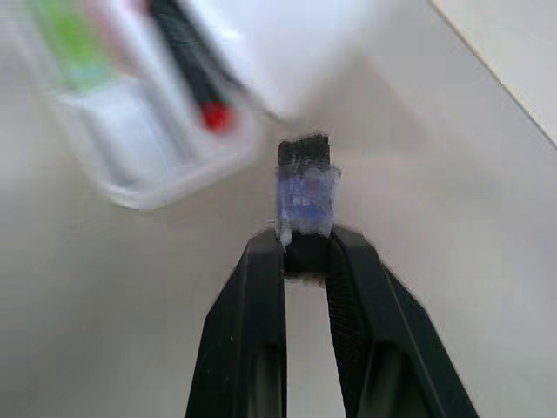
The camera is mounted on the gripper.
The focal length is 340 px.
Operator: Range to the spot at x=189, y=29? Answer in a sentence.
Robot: Along the camera's viewing axis, the spot at x=189, y=29 is 20.6 centimeters out.
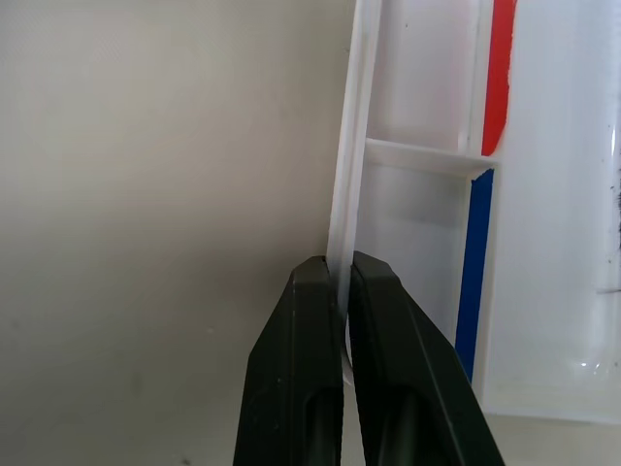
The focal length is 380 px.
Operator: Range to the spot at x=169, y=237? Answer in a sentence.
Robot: Along the camera's viewing axis, the spot at x=169, y=237 is 10.3 centimeters out.
